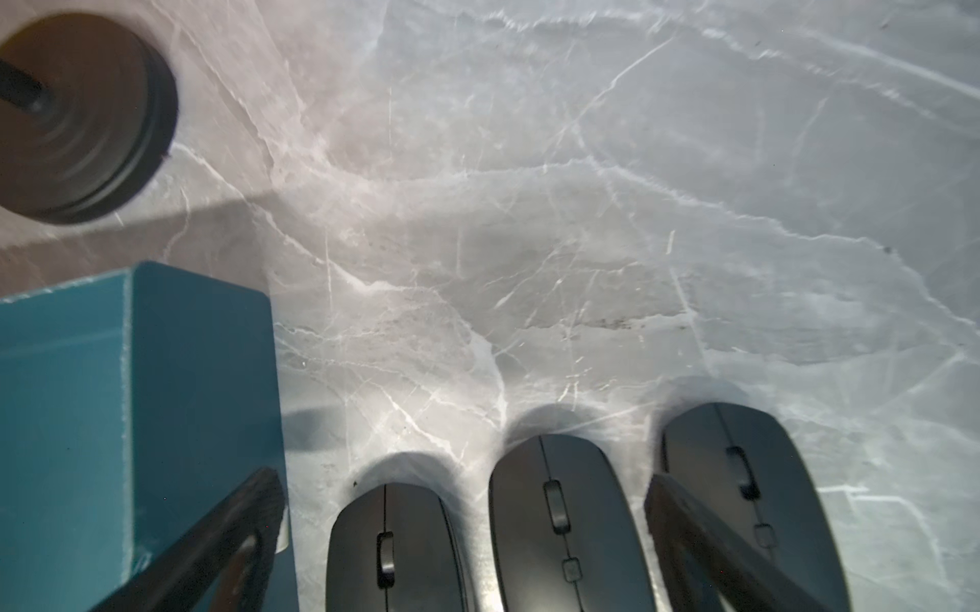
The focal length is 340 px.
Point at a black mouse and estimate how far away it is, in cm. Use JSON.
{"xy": [563, 530], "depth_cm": 13.4}
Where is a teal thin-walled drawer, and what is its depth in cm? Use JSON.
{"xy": [141, 424], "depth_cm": 10.8}
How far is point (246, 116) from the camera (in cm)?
19.5
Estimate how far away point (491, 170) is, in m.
0.181
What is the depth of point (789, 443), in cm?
13.8
